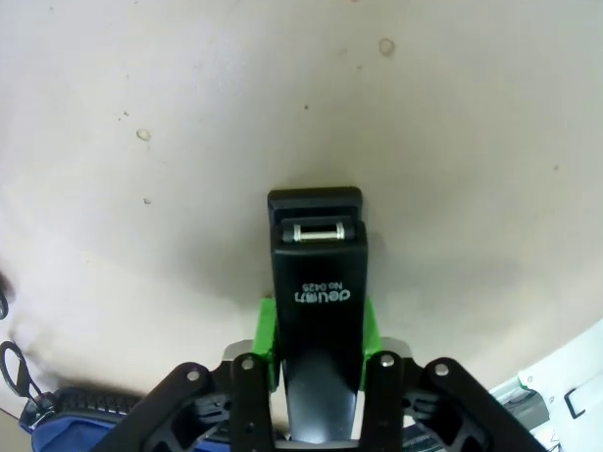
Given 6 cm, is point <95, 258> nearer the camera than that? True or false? False.
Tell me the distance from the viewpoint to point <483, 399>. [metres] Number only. 0.083
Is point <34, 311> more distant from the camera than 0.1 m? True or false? True.
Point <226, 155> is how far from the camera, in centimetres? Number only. 11.5
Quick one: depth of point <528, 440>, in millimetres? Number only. 65
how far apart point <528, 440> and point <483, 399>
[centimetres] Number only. 2.0
